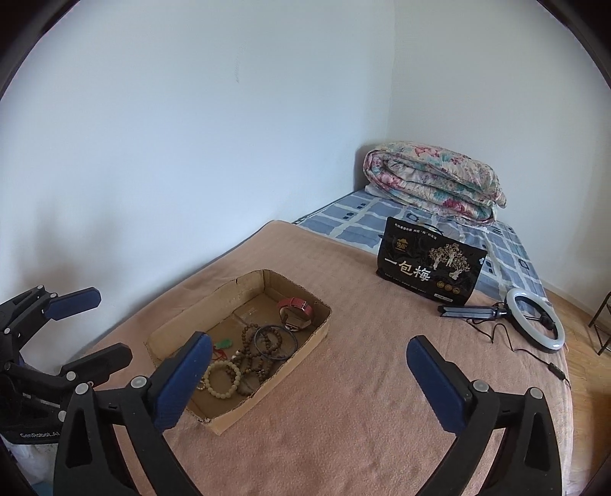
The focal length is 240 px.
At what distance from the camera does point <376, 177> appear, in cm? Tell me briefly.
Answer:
Point <376, 177> sits about 105.9 centimetres away.
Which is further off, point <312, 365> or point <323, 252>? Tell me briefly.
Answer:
Point <323, 252> sits farther back.
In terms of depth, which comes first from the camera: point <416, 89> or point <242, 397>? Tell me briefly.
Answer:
Point <242, 397>, by the look of it.
